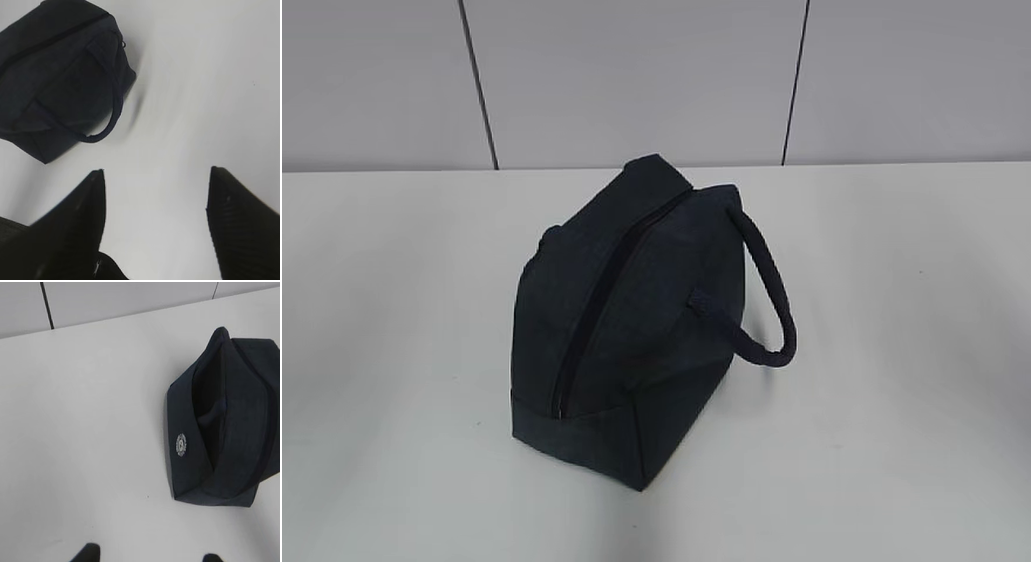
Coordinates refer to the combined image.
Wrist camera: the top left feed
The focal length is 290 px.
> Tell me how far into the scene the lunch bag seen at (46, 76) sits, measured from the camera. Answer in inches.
15 in
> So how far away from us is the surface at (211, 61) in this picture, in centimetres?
55 cm
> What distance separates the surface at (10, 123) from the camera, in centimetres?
38 cm
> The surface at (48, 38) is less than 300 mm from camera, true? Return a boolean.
false
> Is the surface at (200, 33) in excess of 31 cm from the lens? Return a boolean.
true
